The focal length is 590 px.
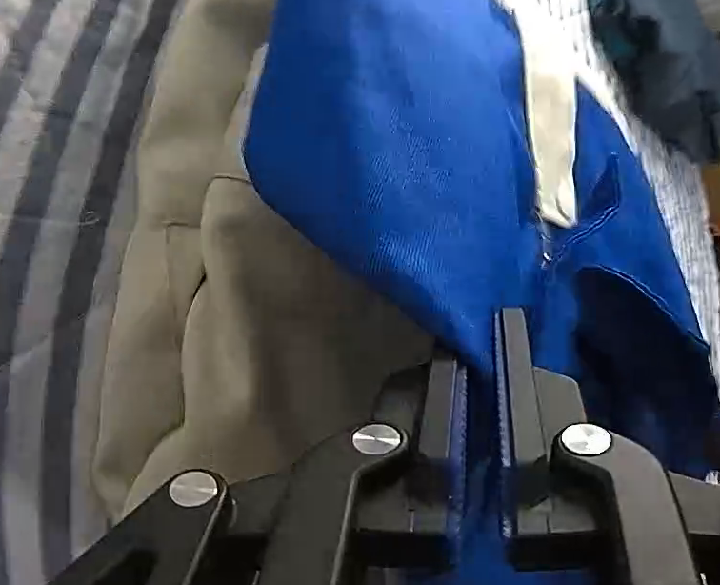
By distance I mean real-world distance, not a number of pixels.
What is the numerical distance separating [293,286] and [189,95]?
0.070 metres

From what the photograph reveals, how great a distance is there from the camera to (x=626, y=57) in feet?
1.661

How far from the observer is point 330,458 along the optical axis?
0.081 metres

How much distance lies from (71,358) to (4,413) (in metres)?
0.029

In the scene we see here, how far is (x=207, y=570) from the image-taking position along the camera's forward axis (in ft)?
0.215

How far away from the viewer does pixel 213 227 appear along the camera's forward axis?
0.164 meters

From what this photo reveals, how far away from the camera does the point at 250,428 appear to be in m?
0.162

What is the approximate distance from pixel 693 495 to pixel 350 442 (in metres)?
0.049

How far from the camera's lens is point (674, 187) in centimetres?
59.1

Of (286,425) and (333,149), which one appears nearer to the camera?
(333,149)

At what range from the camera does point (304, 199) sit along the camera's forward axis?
0.124 m

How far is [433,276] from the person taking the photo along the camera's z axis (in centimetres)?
12.4

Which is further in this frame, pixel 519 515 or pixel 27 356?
pixel 27 356

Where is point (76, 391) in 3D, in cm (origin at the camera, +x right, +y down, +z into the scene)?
(-8.7, 3.3, 16.2)

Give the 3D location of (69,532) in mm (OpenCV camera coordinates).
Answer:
(-91, 76, 152)

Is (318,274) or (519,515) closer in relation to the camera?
(519,515)

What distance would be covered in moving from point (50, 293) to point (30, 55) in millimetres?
75
